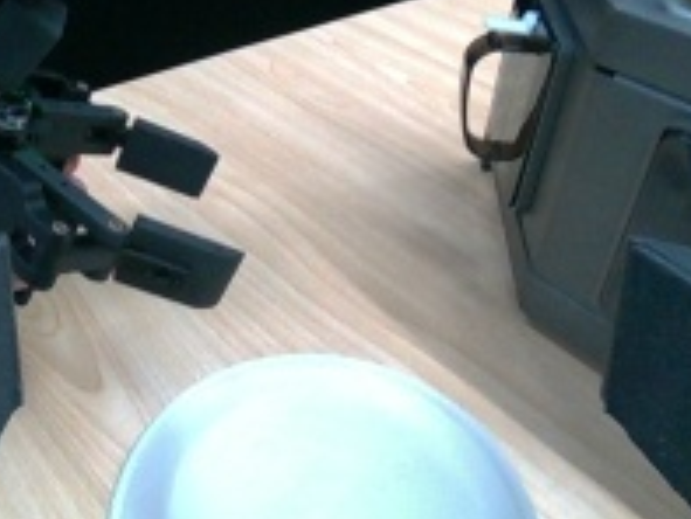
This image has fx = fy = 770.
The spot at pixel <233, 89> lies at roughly 44.2 centimetres from the camera.
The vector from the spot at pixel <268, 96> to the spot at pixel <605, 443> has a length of 27.0 centimetres.
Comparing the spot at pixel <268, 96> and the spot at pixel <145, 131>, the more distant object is the spot at pixel <268, 96>.
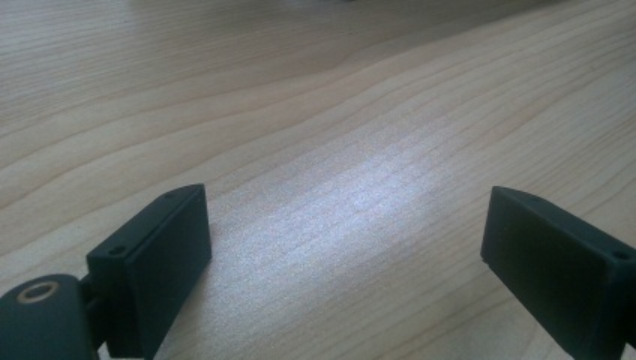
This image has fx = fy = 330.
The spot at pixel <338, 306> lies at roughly 12.0 centimetres from the camera.
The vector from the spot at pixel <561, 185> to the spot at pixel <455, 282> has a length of 8.6 centimetres.
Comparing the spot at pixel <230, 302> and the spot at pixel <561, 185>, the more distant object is the spot at pixel <561, 185>.
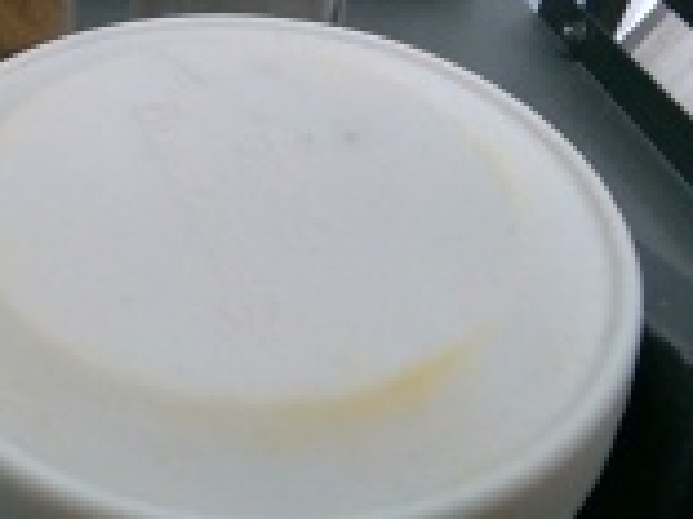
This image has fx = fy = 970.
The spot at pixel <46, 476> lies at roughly 5.2 centimetres from the camera.
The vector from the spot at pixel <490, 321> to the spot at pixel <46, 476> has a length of 3.1 centimetres.
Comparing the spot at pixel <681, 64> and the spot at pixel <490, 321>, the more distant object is the spot at pixel <681, 64>.
